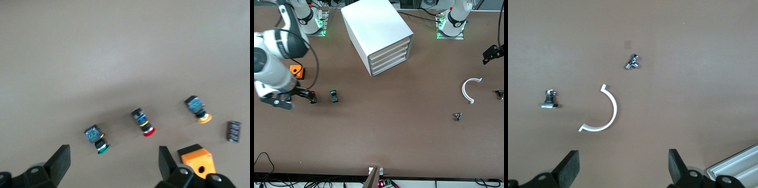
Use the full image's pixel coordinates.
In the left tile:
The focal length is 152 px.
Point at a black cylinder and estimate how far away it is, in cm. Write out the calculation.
Pixel: (233, 130)
Edges: (231, 142), (234, 120)
Apparent size = √((234 - 231)² + (142 - 120)²) = 22 px
Real size ≈ 6.6 cm
Depth = focal length · real size / apparent size = 152 · 6.6 / 22 = 45.6 cm
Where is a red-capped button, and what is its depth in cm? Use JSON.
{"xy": [143, 123], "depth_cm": 41.5}
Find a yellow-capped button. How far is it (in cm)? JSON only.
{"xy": [198, 109], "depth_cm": 43.4}
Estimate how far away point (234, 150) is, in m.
0.490
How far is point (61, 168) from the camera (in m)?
0.129
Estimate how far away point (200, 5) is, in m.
0.423
